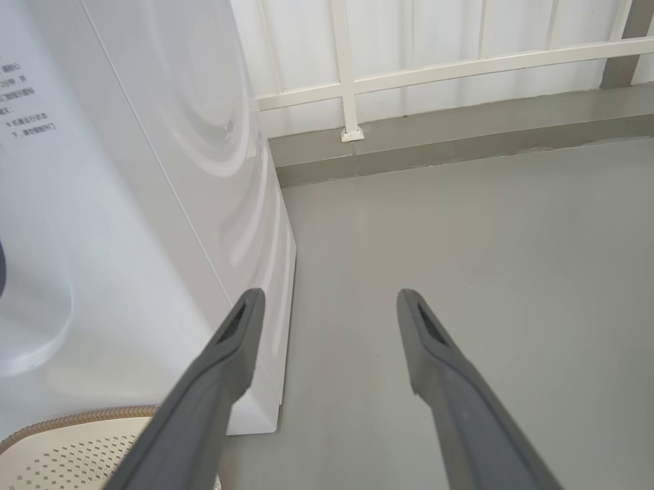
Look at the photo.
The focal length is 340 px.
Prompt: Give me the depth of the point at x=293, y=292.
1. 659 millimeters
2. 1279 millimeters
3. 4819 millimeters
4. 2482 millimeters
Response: 1

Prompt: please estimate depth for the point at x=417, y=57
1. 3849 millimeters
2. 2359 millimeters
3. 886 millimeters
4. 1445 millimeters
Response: 3

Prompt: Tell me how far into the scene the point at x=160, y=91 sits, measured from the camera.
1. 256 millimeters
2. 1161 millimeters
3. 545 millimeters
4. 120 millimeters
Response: 1

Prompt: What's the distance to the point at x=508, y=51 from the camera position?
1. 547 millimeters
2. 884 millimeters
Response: 2

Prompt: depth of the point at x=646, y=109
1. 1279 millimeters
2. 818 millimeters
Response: 2

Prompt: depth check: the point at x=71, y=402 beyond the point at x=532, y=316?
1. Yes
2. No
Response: 2

